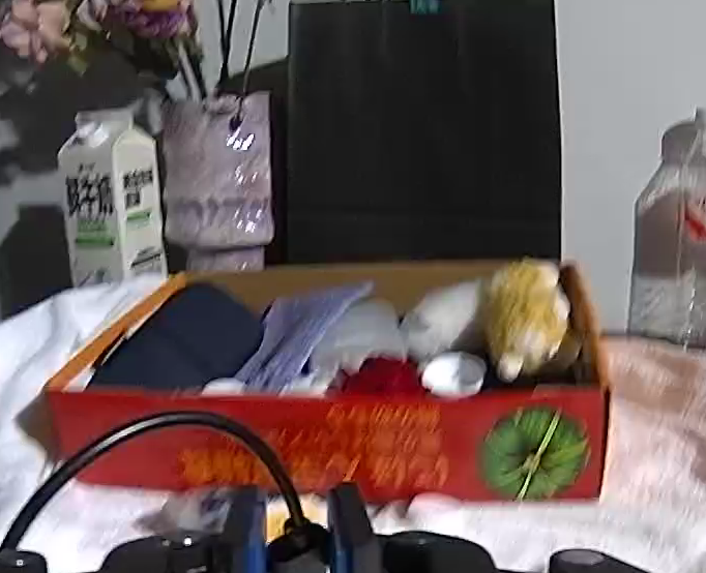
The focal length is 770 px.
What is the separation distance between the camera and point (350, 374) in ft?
1.59

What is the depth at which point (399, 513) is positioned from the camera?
41.0 centimetres

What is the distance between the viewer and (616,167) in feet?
2.40

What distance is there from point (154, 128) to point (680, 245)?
59.9 cm

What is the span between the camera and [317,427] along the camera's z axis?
1.343 ft

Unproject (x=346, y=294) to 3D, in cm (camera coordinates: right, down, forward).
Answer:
(-0.5, 0.6, 57.2)

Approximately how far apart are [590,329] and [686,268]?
33.4 centimetres

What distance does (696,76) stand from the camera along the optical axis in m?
0.68

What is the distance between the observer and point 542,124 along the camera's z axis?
63.3 centimetres

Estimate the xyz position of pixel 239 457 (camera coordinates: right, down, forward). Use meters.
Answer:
(-0.064, 0.097, 0.427)

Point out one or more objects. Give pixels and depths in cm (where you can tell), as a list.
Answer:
- milk carton (108, 207): 71.9 cm
- black paper bag (423, 124): 67.8 cm
- thin black cable (299, 569)

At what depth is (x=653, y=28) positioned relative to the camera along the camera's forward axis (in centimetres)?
68.1

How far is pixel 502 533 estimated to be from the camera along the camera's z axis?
0.39 meters

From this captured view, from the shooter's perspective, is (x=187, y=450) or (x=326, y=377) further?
(x=326, y=377)

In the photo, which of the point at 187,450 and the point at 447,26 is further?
the point at 447,26

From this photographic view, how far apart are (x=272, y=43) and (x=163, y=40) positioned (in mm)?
127

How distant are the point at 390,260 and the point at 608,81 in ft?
0.92

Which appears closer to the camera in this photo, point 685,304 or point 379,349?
point 379,349
